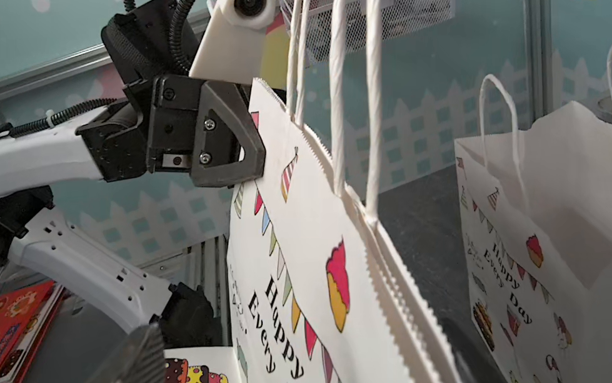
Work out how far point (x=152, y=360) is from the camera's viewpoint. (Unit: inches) 3.4 inches
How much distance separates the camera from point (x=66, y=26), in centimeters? 64.9 centimeters
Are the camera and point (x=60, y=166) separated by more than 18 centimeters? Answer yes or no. yes
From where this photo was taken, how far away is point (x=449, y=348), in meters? 0.077 meters
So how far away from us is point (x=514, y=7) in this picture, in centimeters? 80.2 centimeters
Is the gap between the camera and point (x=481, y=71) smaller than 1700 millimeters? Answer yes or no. yes
